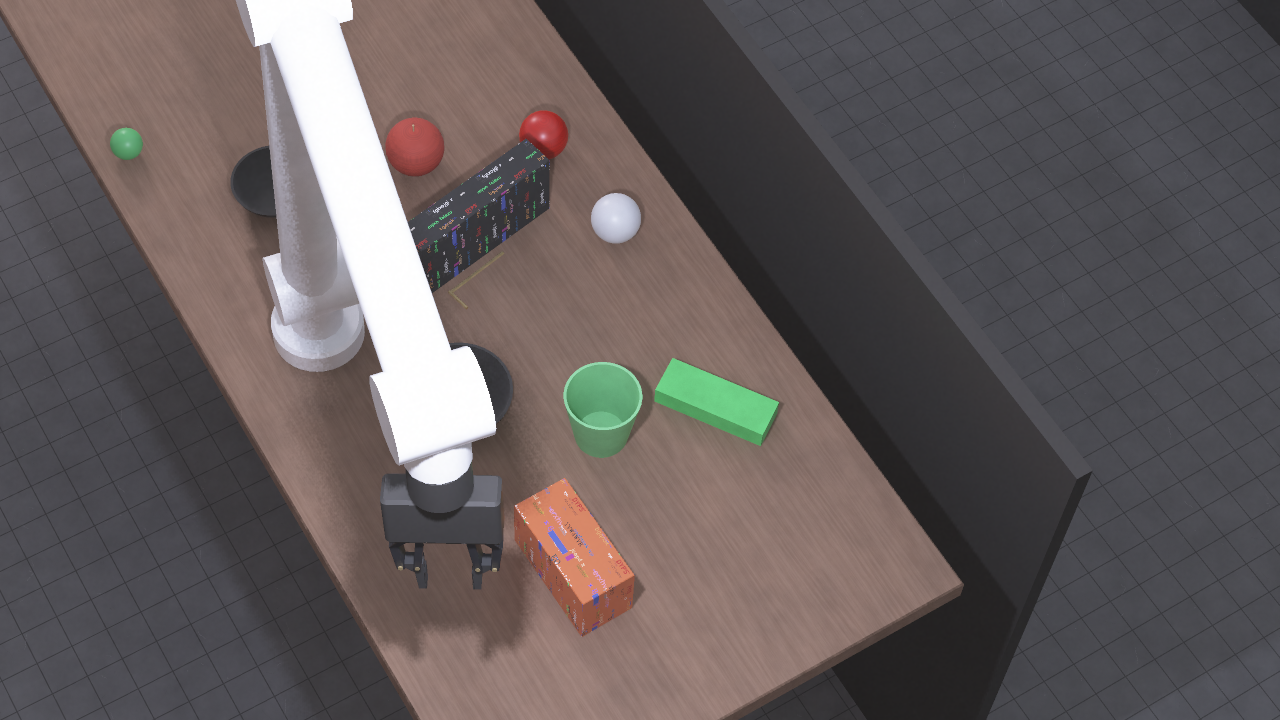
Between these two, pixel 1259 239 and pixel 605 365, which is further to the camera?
pixel 1259 239

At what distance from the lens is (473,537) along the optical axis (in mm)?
2008

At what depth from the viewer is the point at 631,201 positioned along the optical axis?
2605 millimetres

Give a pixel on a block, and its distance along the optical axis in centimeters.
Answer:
(716,401), 250.3 centimeters

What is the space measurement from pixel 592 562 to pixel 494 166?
490 millimetres

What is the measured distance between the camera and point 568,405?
8.012 feet

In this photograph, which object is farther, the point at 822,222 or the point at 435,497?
the point at 822,222

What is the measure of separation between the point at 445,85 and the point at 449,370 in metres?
0.94

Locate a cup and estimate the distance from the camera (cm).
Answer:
[602, 407], 251.0 cm

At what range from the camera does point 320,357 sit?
250.6cm

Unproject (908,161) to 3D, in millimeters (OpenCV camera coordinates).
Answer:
(432, -319, 3733)

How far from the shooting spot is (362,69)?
275.0cm

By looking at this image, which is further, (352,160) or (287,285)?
(287,285)

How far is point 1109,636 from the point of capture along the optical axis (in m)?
3.31

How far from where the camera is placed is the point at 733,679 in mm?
2364

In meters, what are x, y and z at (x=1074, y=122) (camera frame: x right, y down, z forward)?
(0.709, -0.388, 3.786)

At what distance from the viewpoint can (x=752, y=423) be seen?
2491 millimetres

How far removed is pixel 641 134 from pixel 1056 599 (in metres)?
0.94

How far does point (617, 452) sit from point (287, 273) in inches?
15.77
